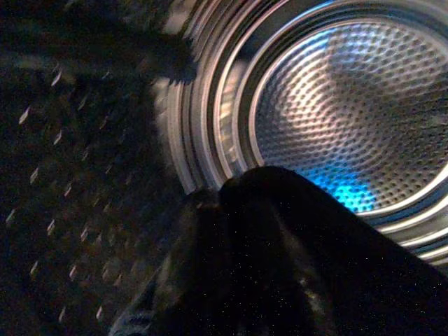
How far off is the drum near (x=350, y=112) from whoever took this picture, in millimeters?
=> 460
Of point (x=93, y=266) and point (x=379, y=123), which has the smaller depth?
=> point (x=93, y=266)
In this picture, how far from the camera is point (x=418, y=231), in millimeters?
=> 444
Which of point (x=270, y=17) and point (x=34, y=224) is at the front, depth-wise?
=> point (x=34, y=224)
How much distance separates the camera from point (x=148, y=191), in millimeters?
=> 467
